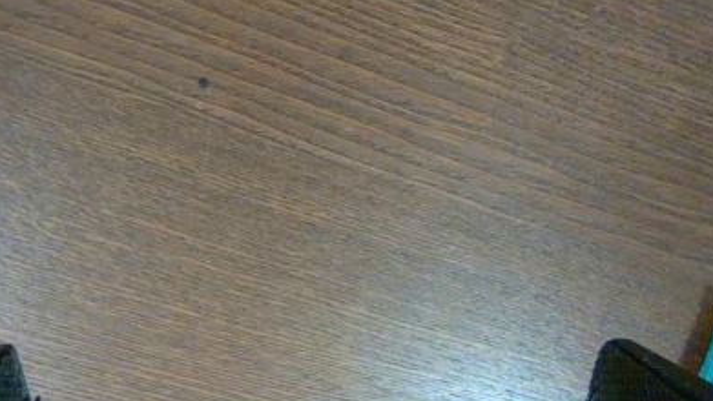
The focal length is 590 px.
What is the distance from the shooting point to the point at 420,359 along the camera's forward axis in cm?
24.3

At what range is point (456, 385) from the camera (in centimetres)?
24.7

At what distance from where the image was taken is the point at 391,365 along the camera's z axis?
0.794ft

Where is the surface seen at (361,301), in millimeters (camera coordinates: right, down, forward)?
(2, 39, 233)

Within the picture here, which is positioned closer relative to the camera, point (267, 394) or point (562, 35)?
point (562, 35)

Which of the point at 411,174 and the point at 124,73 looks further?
the point at 411,174

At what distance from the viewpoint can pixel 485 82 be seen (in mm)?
214

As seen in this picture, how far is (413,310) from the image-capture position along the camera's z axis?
9.30 inches

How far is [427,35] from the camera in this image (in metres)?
0.21

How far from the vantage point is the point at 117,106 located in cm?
20.4

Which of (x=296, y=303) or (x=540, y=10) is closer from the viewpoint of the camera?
(x=540, y=10)

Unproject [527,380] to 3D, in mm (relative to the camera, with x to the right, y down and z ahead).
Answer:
(69, 73, 250)

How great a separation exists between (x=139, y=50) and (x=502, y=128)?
0.13 meters

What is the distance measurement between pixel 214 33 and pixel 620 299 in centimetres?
18.7

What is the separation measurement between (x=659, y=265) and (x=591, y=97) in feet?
0.24

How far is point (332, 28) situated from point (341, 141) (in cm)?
4.0

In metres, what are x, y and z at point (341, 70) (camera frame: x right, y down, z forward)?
(-0.005, -0.046, 0.208)

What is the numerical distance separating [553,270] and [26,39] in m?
0.21

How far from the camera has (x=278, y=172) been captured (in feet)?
0.71

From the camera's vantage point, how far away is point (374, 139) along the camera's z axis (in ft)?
0.71

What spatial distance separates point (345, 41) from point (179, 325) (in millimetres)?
125
